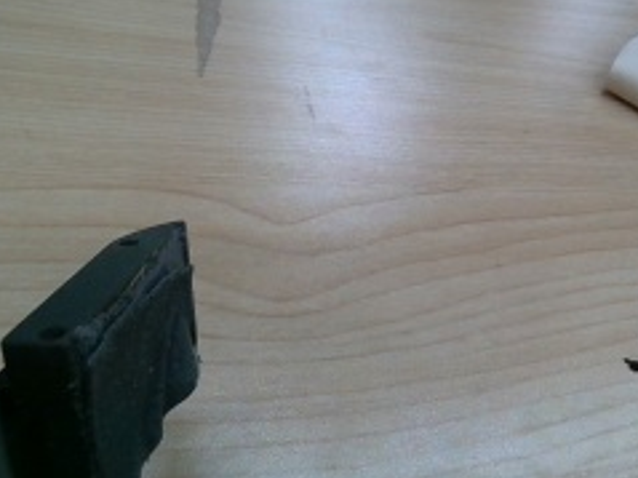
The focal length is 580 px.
**Can you tell how far point <327, 134> is from the camera?**
approximately 7.2 inches

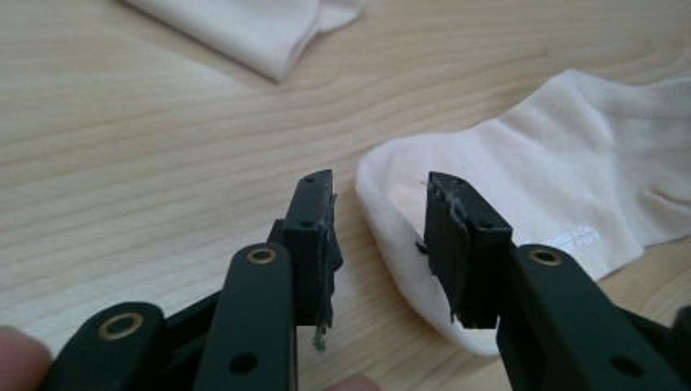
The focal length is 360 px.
**Can you tell how far point <499, 370> is from the camera?**
approximately 4.5 inches

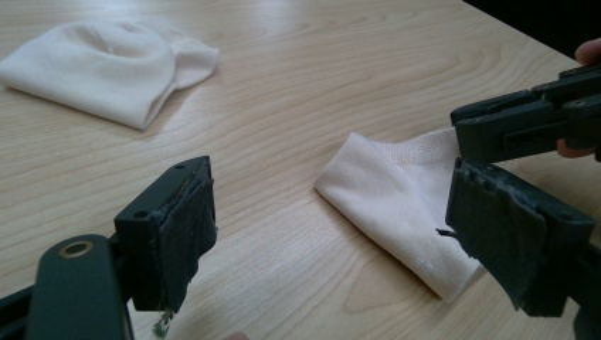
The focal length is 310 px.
**Can you tell how far point <364, 81> is from the camera?**
approximately 10.0 inches

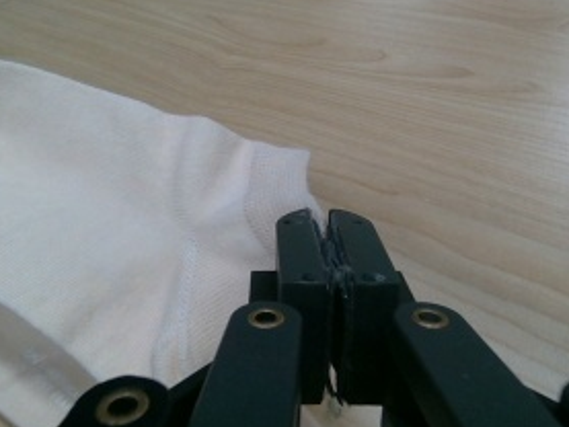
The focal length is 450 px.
**Can you tell how far point <159, 198> is from the camera?**
approximately 5.4 inches

